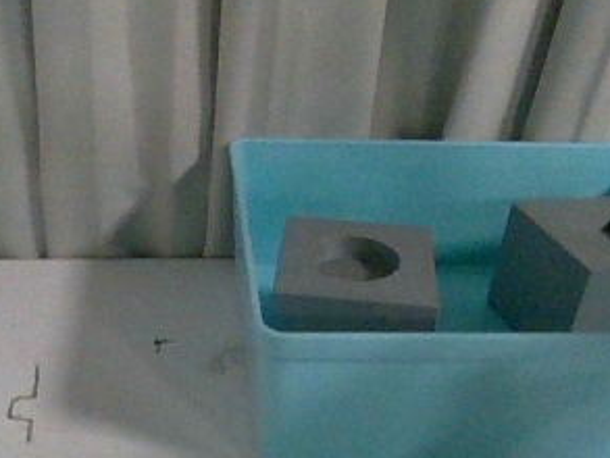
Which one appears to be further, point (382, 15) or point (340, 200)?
point (340, 200)

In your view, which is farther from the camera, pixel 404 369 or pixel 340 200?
pixel 340 200

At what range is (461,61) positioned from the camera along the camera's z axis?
0.598 meters

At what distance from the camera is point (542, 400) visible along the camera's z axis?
0.426m

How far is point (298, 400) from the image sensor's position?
40.8 cm

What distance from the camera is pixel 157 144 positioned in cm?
57.7

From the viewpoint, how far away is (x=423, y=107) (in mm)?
620

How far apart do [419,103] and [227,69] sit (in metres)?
0.149

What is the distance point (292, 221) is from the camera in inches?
20.31

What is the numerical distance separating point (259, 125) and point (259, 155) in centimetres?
2.1

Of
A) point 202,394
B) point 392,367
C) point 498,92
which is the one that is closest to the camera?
point 392,367

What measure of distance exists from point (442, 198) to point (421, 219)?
0.021 meters

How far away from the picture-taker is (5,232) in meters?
0.601

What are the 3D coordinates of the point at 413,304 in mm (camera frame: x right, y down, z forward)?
(56, 40, 447)

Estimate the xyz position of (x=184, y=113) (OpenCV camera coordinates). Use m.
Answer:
(-0.083, -0.079, 0.567)

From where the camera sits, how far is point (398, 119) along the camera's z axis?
619 millimetres

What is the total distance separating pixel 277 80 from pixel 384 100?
0.087 metres

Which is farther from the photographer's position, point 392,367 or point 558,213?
point 558,213

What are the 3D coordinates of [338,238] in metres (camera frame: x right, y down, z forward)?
(0.019, 0.006, 0.503)

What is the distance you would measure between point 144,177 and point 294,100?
119 mm

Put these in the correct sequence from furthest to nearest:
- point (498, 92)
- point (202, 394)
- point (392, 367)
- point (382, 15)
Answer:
point (498, 92) → point (382, 15) → point (202, 394) → point (392, 367)

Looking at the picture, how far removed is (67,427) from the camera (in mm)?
459

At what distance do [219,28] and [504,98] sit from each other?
0.212 metres
